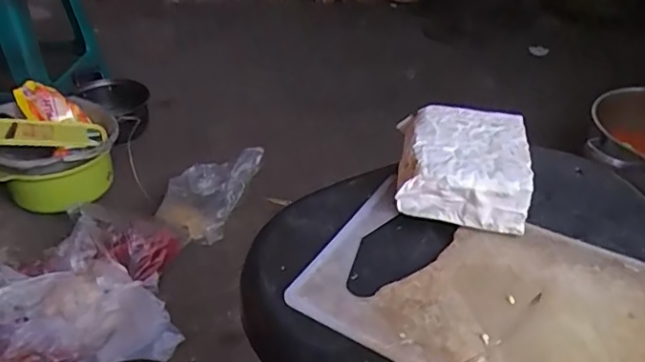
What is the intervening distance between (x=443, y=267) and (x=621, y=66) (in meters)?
1.828

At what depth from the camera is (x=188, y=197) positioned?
0.997 m

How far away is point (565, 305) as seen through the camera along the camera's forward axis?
318 millimetres

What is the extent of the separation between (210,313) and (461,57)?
104.6 centimetres

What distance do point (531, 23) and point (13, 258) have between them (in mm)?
1491

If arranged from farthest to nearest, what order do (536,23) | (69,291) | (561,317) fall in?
(536,23) > (69,291) > (561,317)

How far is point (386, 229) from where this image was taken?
1.210 feet

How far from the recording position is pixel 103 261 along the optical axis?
904mm

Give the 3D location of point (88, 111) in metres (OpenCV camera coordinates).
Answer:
(-0.448, -0.132, 1.101)

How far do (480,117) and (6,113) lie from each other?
957 millimetres

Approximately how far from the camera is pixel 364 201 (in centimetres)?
38.3

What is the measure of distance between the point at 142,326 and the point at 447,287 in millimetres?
586

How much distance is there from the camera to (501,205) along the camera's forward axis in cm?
34.8

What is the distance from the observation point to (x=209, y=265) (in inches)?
39.48

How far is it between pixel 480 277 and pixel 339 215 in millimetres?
95

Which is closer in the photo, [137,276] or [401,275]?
[401,275]

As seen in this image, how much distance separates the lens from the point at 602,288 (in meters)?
0.327

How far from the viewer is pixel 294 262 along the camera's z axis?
336 mm

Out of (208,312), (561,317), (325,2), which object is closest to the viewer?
(561,317)

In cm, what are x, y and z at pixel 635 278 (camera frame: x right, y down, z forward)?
(18.1, 5.7, 33.3)

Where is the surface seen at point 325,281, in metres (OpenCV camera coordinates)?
(0.002, 0.057, 0.325)

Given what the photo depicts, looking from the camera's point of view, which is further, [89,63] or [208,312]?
[89,63]

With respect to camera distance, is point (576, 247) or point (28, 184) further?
point (28, 184)
